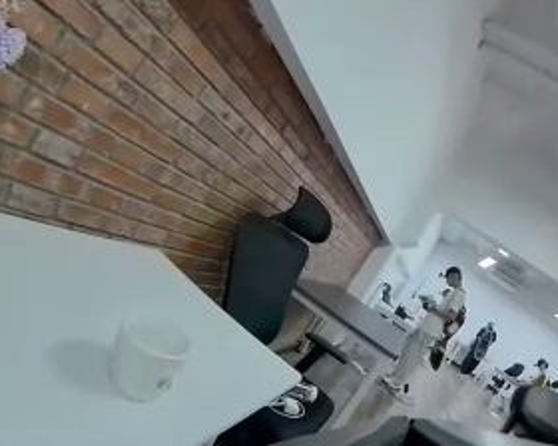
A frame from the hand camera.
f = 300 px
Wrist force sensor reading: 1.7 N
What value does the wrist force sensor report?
The wrist force sensor reports 1.7 N.
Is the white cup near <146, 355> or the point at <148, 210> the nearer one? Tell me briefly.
the white cup near <146, 355>
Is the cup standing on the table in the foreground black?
White.
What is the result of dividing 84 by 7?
Dividing 84 by 7 gives 12.
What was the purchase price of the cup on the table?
The price of the cup cannot be determined from the photo.
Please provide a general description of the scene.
The photo shows a tilted view of an indoor workspace, with a pale table bearing a cup in the foreground and a brick wall alongside it. A dark office chair and another table stand beyond it. In the background, a person is standing in a bright room with further chairs and equipment.
